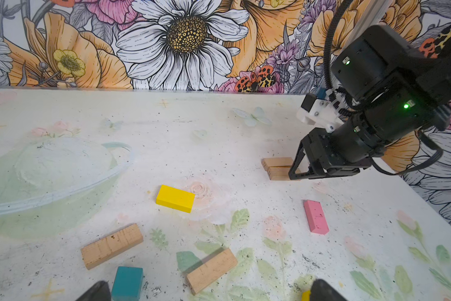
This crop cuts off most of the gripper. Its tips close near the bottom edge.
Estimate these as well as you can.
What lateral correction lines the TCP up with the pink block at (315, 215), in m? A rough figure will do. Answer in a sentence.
The side offset from the fingertips to the pink block at (315, 215) works out to 0.20 m to the right.
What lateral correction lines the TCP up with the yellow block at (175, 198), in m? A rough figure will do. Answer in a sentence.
The side offset from the fingertips to the yellow block at (175, 198) works out to 0.06 m to the left.
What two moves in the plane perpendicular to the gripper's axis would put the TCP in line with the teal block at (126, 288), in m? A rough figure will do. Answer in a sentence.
The alignment correction needed for the teal block at (126, 288) in the end effector's frame is 0.10 m to the left and 0.13 m down.
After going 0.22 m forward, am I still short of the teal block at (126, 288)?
no
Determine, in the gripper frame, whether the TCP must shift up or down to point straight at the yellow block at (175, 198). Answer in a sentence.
In the gripper frame, pointing straight at the yellow block at (175, 198) requires the gripper to move down.
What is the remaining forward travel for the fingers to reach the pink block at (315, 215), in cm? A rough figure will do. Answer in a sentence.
Looking down the gripper's axis, the fingertips are behind the pink block at (315, 215) by 25 cm.
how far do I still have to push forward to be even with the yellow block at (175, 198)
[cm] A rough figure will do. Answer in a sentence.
Measured along the approach axis, the fingertips are short of the yellow block at (175, 198) by 23 cm.
